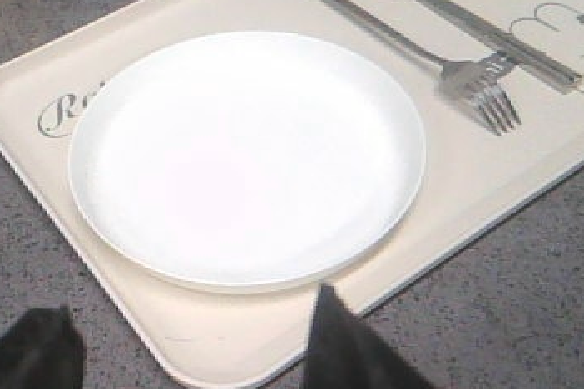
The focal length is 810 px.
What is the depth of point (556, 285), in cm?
36.9
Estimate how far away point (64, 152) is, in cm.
45.7
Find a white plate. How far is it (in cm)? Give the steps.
Pixel: (242, 162)
Edges: (69, 162), (423, 162)
Size in pixels = 423 − 69 = 354 px
True size ≈ 18.1 cm
Distance = focal length × true size ÷ size in pixels = 810 × 18.1 ÷ 354 = 41.4 cm
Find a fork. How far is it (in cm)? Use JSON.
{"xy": [470, 83], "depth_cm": 45.8}
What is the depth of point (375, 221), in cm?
39.1
